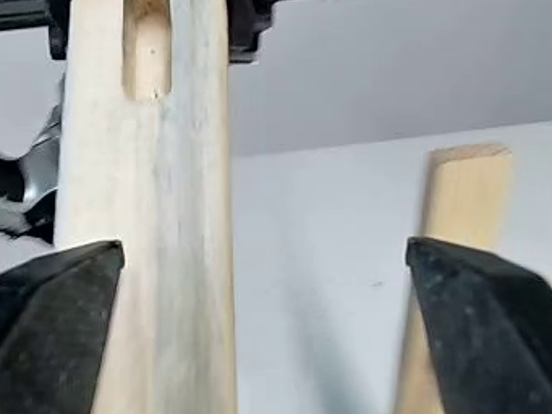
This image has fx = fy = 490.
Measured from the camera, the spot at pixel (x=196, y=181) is 0.115m away.
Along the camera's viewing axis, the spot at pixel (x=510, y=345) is 0.062m out.
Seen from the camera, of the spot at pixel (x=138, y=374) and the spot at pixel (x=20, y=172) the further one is the spot at pixel (x=20, y=172).
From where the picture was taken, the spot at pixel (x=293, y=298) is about 0.498m away.
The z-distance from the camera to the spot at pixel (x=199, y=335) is 0.103m.
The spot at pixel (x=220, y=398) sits 0.099m from the camera.
